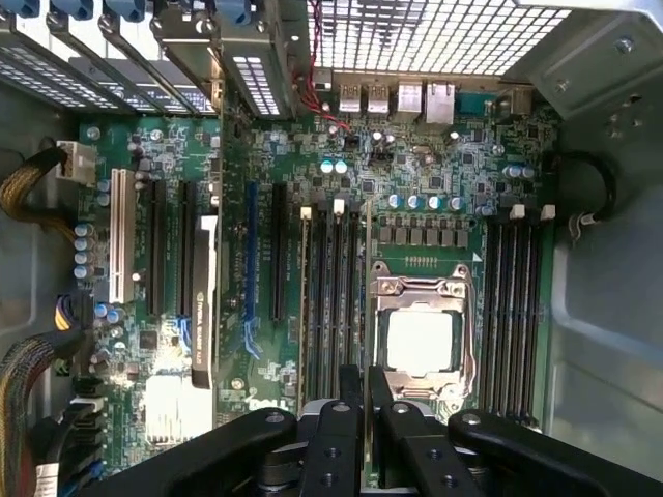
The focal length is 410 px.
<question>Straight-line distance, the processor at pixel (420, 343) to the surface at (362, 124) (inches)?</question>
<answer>5.9 in</answer>
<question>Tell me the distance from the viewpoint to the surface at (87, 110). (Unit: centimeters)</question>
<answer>26.2 cm</answer>
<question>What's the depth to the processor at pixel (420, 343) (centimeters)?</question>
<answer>27.1 cm</answer>
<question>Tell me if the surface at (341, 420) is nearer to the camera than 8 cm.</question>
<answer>no</answer>
